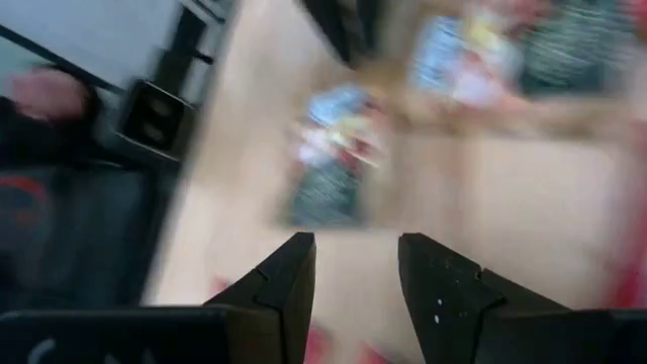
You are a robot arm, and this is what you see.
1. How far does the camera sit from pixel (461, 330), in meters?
0.067
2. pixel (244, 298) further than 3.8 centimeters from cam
Yes
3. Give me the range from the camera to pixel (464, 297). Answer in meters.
0.065
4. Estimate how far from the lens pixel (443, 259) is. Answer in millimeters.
81
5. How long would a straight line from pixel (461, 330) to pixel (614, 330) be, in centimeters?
3.4
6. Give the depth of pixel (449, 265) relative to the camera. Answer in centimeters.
7.7
